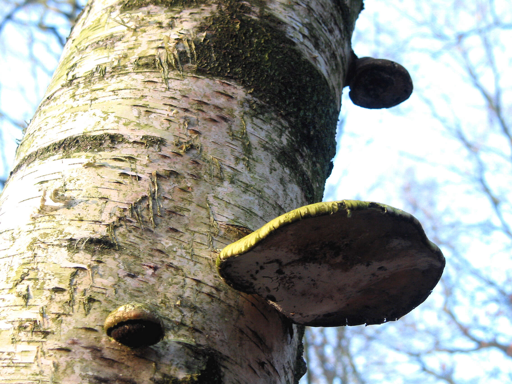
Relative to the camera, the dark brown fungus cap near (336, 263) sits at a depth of 51.8 cm.
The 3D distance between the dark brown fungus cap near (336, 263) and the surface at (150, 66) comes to 23.0 cm.
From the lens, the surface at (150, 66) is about 59.4 cm away.
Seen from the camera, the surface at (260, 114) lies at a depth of 59.8 cm.
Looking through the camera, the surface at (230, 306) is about 50.5 cm away.
